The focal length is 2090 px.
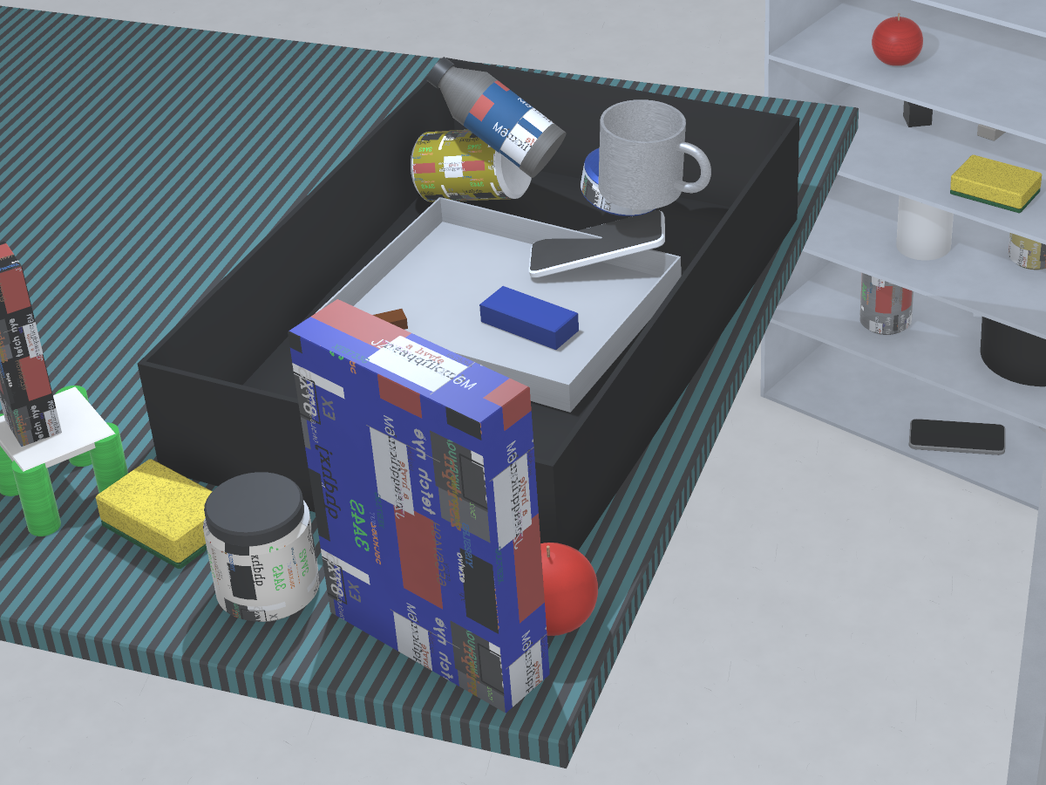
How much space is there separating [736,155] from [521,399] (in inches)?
29.50

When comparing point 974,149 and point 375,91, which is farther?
point 974,149

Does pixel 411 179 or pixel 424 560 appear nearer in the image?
pixel 424 560

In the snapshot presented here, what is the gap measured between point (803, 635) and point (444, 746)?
52.0 centimetres

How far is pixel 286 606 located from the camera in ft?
5.625

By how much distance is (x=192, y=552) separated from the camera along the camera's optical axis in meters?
1.788

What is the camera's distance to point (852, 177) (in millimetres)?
2952

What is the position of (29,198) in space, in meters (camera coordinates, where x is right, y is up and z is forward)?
(-0.544, 0.214, 2.300)

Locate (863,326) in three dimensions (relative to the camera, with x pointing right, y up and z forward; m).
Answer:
(0.517, 0.100, 3.168)

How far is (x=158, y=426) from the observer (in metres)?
1.862

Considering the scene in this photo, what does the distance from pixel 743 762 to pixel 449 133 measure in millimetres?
968

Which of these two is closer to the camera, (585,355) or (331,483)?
(331,483)

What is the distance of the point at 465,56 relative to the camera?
4285 mm

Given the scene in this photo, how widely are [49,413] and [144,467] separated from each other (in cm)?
9.6

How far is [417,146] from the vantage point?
7.149ft

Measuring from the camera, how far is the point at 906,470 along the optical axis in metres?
3.132

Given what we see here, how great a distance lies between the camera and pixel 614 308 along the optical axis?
2052 mm
